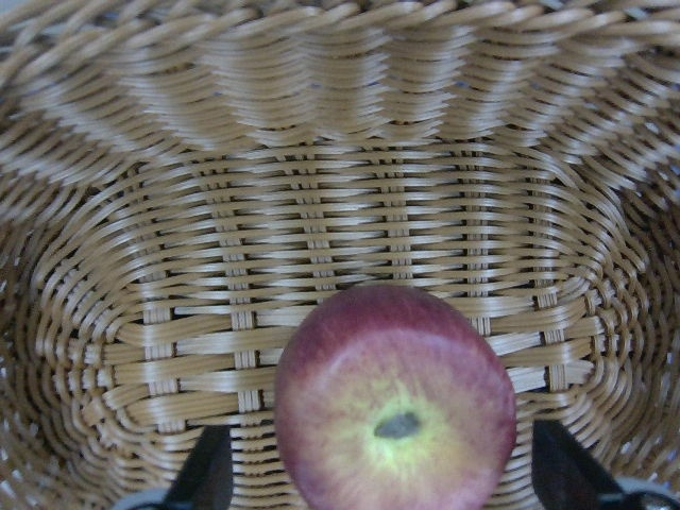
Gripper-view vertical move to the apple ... up
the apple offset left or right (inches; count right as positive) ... 0.1
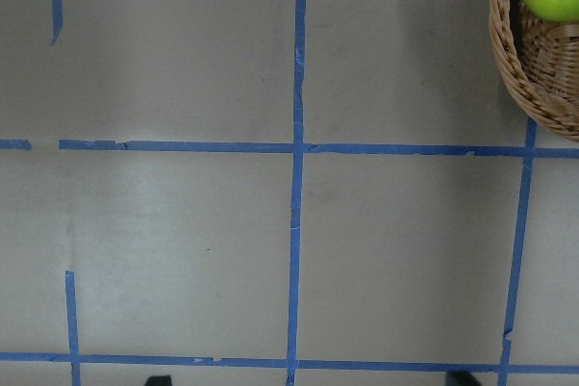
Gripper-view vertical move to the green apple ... up
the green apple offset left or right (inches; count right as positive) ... 8.9
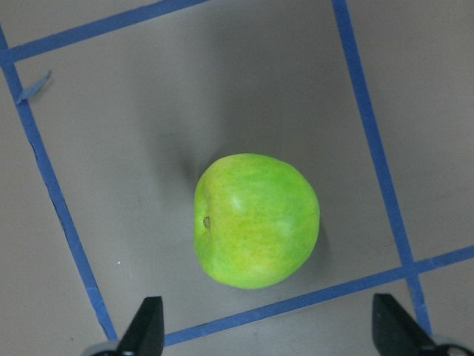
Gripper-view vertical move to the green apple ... up
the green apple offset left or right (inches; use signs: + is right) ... -0.1
